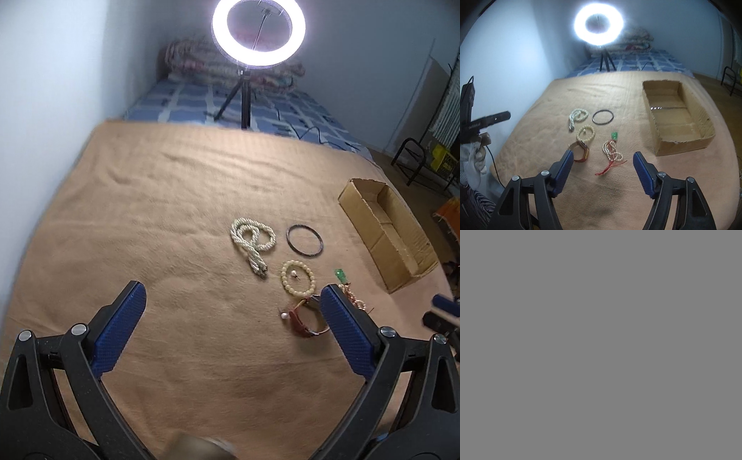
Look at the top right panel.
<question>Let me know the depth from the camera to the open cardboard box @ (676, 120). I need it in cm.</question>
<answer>Approx. 27.3cm.</answer>
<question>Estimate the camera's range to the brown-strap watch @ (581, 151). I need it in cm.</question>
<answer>Approx. 28.4cm.</answer>
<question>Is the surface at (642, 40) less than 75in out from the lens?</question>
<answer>Yes.</answer>
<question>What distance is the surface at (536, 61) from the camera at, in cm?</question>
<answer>Approx. 53.9cm.</answer>
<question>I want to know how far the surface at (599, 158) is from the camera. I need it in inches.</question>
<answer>Approx. 10.2in.</answer>
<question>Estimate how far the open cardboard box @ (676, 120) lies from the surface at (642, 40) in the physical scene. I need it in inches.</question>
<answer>Approx. 40.0in.</answer>
